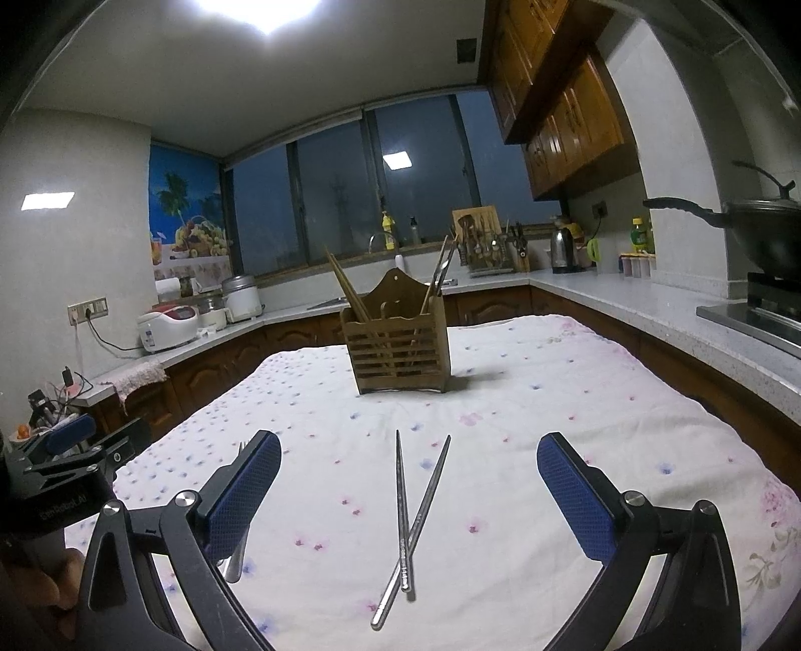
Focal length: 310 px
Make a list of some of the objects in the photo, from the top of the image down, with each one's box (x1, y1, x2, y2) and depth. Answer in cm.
1. wall power socket: [591, 200, 608, 219]; 140.2 cm
2. green bottle: [630, 217, 648, 253]; 97.0 cm
3. electric kettle: [550, 227, 583, 273]; 133.7 cm
4. wooden chopsticks: [325, 248, 391, 368]; 50.2 cm
5. brown utensil holder: [340, 269, 451, 394]; 45.3 cm
6. white rice cooker: [222, 275, 264, 323]; 177.8 cm
7. white rice cooker: [137, 305, 199, 353]; 114.5 cm
8. metal chopstick: [396, 430, 413, 593]; 15.2 cm
9. metal chopstick: [371, 435, 451, 631]; 15.2 cm

